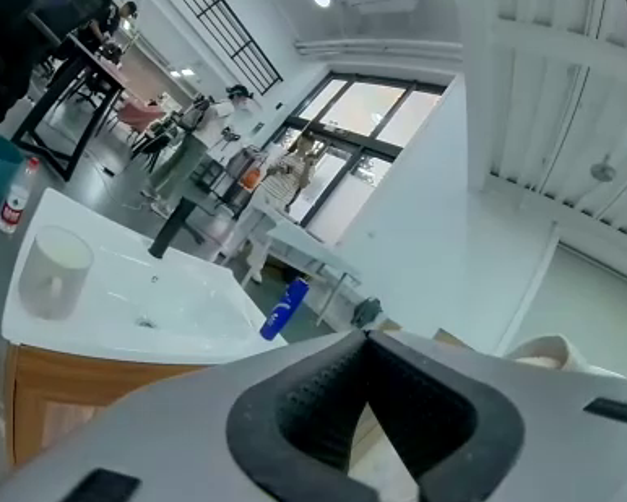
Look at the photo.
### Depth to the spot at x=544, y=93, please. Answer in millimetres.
~1187 millimetres

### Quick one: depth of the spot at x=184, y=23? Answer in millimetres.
~3639 millimetres

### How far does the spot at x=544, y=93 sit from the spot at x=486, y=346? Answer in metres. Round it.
~2.74 metres

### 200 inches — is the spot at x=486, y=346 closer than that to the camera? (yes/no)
yes

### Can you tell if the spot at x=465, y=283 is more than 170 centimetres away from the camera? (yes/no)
yes

